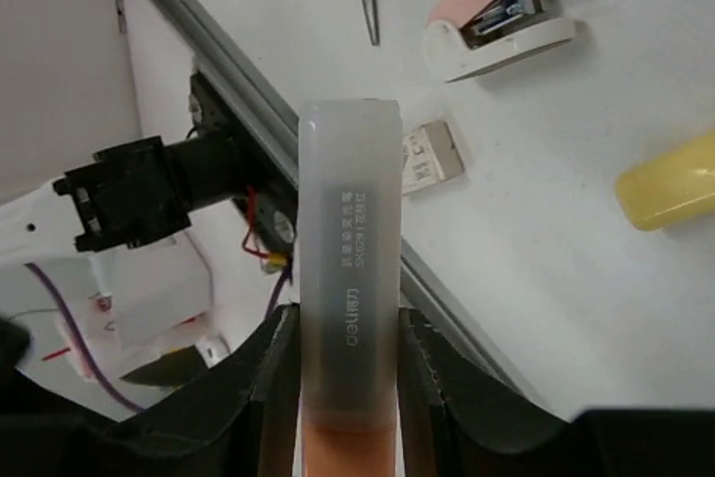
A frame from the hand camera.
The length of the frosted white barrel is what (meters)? around 0.075 m
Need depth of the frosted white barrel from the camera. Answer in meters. around 0.132 m
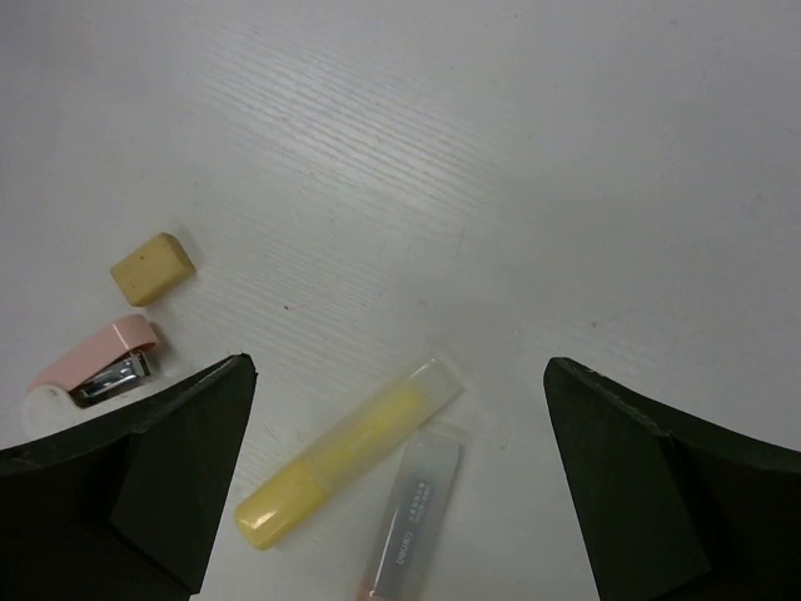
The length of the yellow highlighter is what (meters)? around 0.115 m
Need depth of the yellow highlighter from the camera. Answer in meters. around 0.216 m
